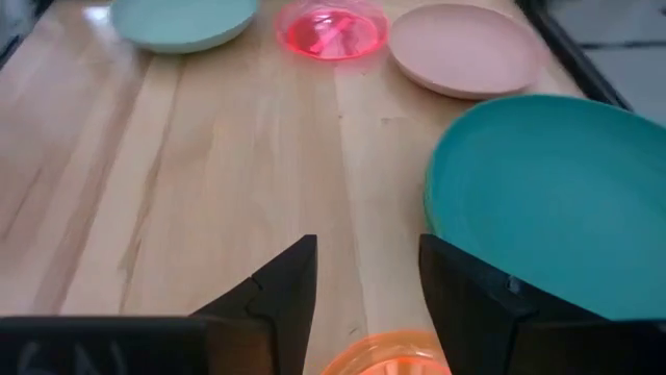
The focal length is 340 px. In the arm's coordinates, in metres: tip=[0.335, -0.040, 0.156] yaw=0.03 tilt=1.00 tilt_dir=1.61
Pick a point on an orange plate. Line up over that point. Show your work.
Orange plate: at (390, 353)
Where the gripper would land: (351, 351)
Error right in the image ≈ 0.028 m
Error up in the image ≈ -0.002 m
Image right, in the arm's axes = (cos(yaw), sin(yaw)) = (cos(0.03), sin(0.03)) = (1.000, 0.030)
Image up, in the arm's axes = (-sin(yaw), cos(yaw)) = (-0.030, 1.000)
Move = error right * image right + error up * image up = 0.028 * (1.000, 0.030) + (-0.002) * (-0.030, 1.000) = (0.028, -0.001) m
Goal = tip + move = (0.335, -0.040) + (0.028, -0.001) = (0.363, -0.041) m
Distance to move = sqrt(0.028^2 + (-0.001)^2) = 0.028 m
Lined up before moving (within 0.02 m)? 0.028 >= 0.02, so no
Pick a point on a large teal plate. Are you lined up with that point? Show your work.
Large teal plate: at (551, 198)
Where the gripper would land: (351, 351)
Error right in the image ≈ 0.181 m
Error up in the image ≈ 0.122 m
Image right, in the arm's axes = (cos(yaw), sin(yaw)) = (cos(0.03), sin(0.03)) = (1.000, 0.030)
Image up, in the arm's axes = (-sin(yaw), cos(yaw)) = (-0.030, 1.000)
Move = error right * image right + error up * image up = 0.181 * (1.000, 0.030) + 0.122 * (-0.030, 1.000) = (0.177, 0.127) m
Goal = tip + move = (0.335, -0.040) + (0.177, 0.127) = (0.512, 0.087) m
Distance to move = sqrt(0.177^2 + 0.127^2) = 0.218 m
Lined up (within 0.02 m)? 0.218 >= 0.02, so no
